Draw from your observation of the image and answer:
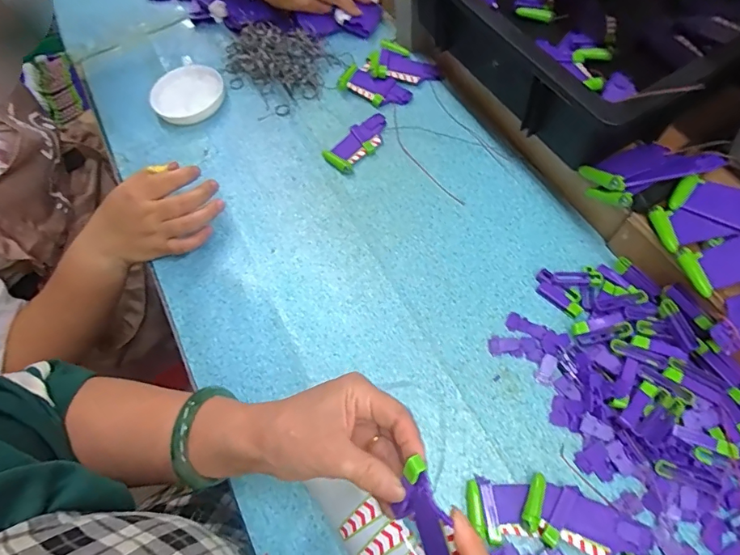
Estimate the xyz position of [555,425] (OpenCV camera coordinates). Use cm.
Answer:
(16.0, 12.8, 38.6)

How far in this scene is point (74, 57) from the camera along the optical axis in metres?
0.68

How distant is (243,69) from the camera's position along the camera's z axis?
0.60 m

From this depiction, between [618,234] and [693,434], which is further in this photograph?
[618,234]

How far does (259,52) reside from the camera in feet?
1.85

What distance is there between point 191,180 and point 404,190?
23.1cm

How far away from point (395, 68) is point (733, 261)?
422 mm

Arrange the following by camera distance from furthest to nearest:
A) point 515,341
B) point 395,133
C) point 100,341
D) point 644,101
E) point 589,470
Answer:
point 100,341, point 395,133, point 515,341, point 589,470, point 644,101

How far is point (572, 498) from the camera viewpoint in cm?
34.8

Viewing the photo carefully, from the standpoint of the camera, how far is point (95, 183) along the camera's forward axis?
70.5 centimetres

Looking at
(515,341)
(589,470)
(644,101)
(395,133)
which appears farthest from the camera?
(395,133)

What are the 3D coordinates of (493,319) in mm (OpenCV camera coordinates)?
(120, 40, 433)

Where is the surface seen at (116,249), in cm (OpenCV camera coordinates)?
(-26.3, -2.9, 48.0)

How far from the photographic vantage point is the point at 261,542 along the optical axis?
1.213 feet

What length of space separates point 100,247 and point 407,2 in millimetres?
449

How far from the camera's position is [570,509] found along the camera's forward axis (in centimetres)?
34.4

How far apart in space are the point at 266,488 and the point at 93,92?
23.15 inches

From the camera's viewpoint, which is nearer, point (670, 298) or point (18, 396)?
point (18, 396)

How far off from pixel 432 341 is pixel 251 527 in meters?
0.22

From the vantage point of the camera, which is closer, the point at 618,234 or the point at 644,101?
the point at 644,101

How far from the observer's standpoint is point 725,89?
0.43 meters

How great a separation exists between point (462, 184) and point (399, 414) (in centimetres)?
29.4

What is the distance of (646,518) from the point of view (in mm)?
348
